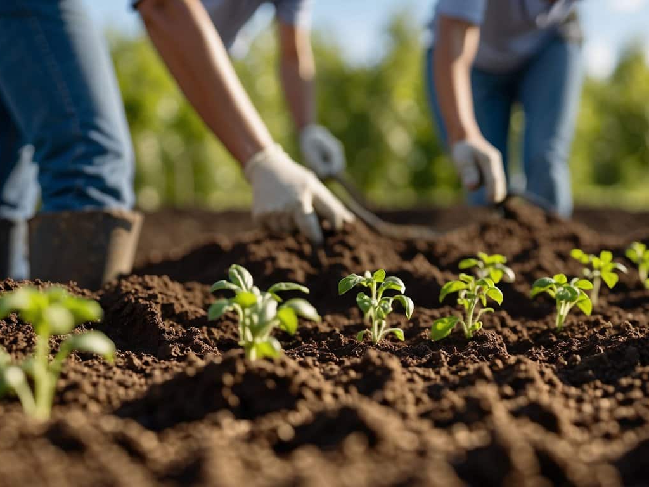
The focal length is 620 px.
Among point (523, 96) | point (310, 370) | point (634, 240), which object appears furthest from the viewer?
point (523, 96)

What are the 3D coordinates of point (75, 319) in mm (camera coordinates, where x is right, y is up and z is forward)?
(-516, -158, 1292)

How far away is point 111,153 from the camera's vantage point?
2.52 m

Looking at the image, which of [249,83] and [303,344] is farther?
[249,83]

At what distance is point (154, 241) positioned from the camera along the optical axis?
21.3 feet

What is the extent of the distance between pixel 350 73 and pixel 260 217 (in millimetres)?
20054

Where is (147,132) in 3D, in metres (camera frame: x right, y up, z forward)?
(-4.56, 2.86, 16.00)

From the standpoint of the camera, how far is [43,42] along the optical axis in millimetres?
2353

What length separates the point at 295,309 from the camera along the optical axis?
55.4 inches

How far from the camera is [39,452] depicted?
103 centimetres

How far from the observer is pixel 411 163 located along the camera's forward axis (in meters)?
20.6

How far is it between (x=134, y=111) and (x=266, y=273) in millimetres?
12827

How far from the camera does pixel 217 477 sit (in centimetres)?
95

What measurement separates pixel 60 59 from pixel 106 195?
1.78 feet

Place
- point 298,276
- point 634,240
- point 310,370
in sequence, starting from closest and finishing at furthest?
point 310,370, point 298,276, point 634,240

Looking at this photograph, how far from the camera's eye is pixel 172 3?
2.33m

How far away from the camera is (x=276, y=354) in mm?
1425

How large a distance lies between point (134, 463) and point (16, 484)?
196 millimetres

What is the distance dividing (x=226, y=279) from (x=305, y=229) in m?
0.40

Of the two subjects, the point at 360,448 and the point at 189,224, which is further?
the point at 189,224

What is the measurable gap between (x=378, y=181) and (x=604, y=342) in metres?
18.4

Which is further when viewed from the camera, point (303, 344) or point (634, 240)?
point (634, 240)

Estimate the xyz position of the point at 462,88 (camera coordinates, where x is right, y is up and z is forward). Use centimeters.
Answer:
(73, 83, 326)
